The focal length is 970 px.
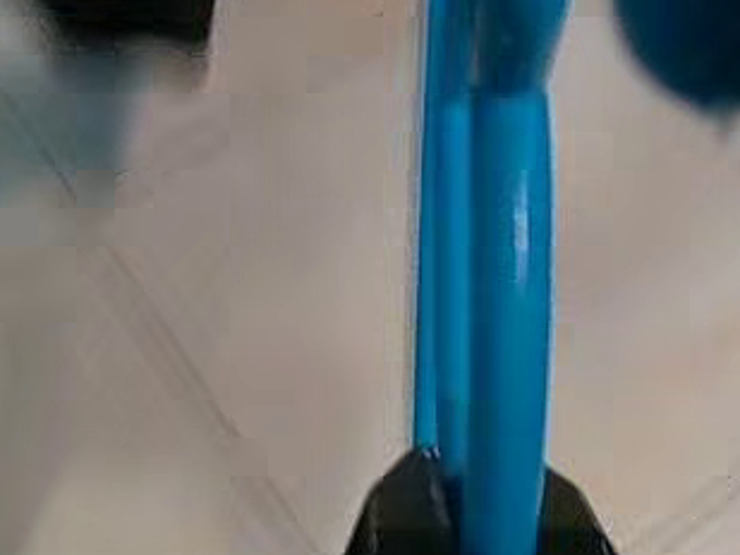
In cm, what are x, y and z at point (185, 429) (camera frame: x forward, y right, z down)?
(79.4, -15.2, 12.6)

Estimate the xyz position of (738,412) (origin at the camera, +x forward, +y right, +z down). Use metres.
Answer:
(0.777, 0.300, 0.110)

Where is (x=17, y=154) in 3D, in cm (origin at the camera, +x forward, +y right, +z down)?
(91.0, -32.5, -11.3)

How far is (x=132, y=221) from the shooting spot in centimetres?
87.9

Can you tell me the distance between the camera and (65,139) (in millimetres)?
911

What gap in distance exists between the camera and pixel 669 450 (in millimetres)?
767

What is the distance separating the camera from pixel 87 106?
0.921 metres

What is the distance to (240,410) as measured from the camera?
2.611ft

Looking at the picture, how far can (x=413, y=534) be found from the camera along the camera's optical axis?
0.080m

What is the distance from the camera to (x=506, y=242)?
0.069 metres

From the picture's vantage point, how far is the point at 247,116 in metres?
0.908

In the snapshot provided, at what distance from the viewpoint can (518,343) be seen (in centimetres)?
6.8
